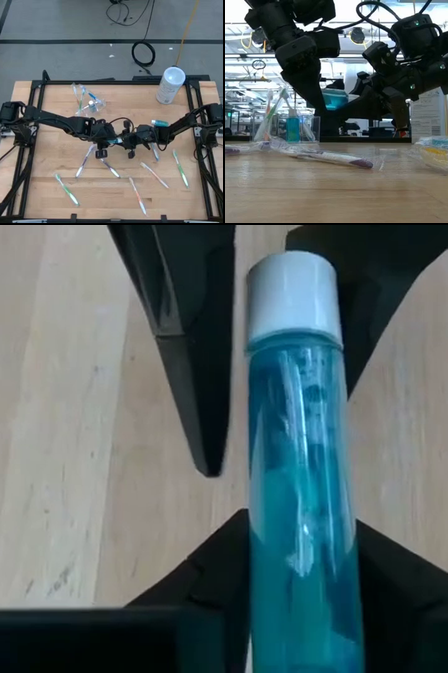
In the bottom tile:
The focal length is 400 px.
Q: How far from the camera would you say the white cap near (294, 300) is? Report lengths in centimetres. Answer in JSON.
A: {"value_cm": 8.2}
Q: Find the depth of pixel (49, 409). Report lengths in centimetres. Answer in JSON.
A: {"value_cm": 18.7}
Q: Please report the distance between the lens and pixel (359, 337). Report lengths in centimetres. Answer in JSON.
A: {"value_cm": 9.9}
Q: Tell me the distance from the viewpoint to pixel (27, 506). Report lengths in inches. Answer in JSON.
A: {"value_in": 7.1}
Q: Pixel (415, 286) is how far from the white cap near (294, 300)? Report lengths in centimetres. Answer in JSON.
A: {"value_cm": 13.3}
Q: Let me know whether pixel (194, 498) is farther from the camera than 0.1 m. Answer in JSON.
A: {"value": true}
